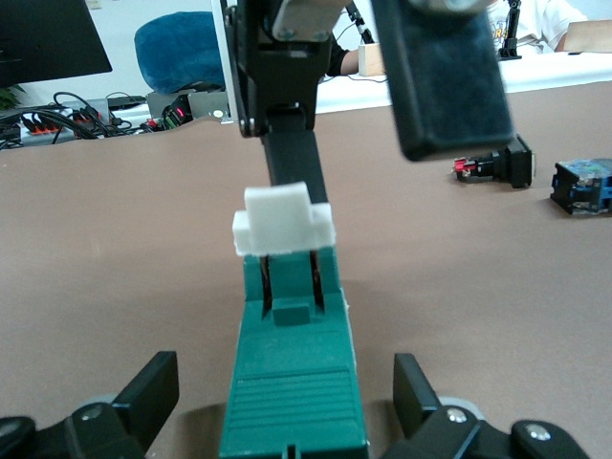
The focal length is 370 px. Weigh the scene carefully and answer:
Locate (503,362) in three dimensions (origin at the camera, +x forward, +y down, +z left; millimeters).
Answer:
(159, 56, -84)

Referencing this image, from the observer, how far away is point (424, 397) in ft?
0.383

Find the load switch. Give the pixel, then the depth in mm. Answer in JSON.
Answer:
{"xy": [292, 383], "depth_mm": 124}

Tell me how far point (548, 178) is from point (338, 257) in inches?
8.76

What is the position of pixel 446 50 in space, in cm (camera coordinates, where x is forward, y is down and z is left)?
(10.4, -5.2, -3.9)

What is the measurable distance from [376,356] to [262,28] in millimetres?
148

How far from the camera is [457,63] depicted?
4.12 inches

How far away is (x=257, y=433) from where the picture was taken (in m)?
0.110

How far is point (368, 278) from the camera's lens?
0.223 meters

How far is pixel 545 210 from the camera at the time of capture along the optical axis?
0.277 m

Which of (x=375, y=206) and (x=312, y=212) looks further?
(x=375, y=206)

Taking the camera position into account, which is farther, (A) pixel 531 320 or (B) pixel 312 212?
(A) pixel 531 320

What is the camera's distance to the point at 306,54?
0.522ft

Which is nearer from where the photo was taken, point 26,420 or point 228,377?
point 26,420

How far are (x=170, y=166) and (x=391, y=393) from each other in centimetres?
41.1

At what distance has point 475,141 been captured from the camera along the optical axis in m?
0.105

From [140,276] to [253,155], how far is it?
0.270 meters

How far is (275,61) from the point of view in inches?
6.23
